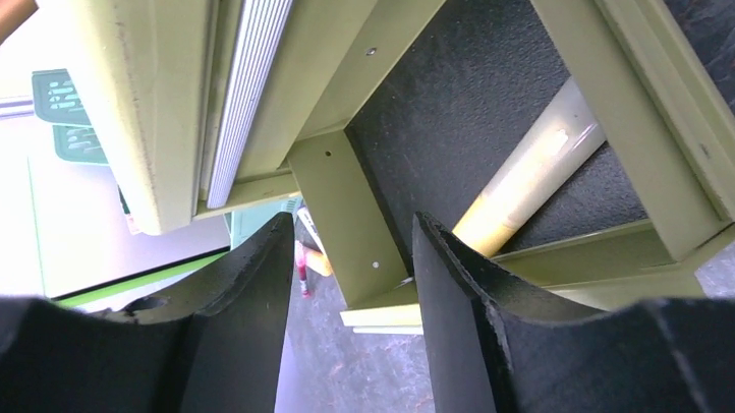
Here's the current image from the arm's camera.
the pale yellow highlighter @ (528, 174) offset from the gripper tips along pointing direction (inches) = 1.2
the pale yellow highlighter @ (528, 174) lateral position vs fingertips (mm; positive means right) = +71
